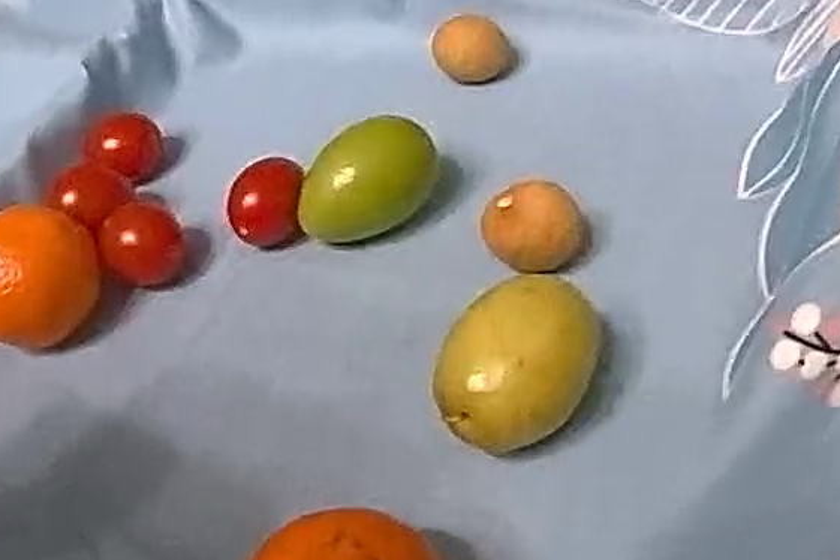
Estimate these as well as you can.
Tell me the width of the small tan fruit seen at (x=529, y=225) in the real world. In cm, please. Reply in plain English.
Around 2.7 centimetres across.
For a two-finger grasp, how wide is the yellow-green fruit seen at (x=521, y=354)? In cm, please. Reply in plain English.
I'd say 3.3 centimetres.
